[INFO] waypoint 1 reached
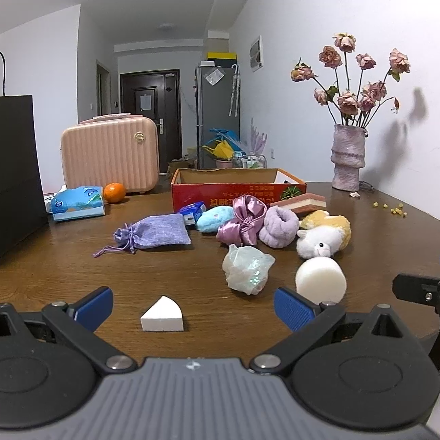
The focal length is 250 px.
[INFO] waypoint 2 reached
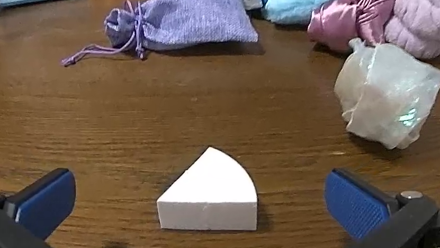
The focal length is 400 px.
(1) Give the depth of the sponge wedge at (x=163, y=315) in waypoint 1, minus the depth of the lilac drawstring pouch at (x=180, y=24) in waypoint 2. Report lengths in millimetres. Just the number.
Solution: -87
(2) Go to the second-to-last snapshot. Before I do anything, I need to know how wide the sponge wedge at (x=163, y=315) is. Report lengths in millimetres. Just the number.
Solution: 40
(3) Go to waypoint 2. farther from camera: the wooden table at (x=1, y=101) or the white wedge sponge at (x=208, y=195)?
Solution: wooden table
